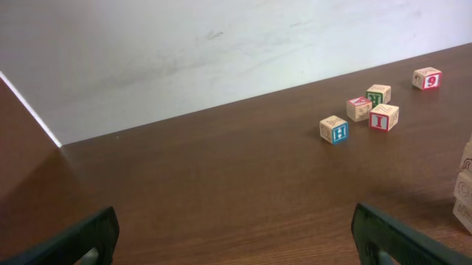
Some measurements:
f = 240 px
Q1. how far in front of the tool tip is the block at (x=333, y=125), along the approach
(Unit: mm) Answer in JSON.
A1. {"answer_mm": 270}

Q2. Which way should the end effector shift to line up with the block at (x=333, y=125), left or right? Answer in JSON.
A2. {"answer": "right"}

